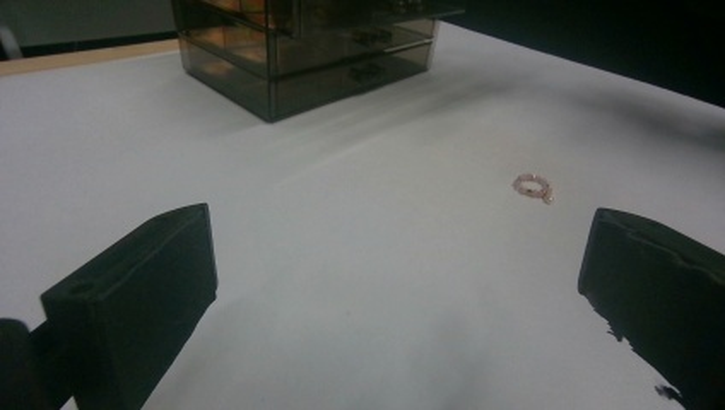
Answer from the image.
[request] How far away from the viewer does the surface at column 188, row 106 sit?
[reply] Around 0.306 m.
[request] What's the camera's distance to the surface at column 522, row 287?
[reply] Around 0.194 m.
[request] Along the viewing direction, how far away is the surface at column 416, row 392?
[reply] Around 0.145 m.
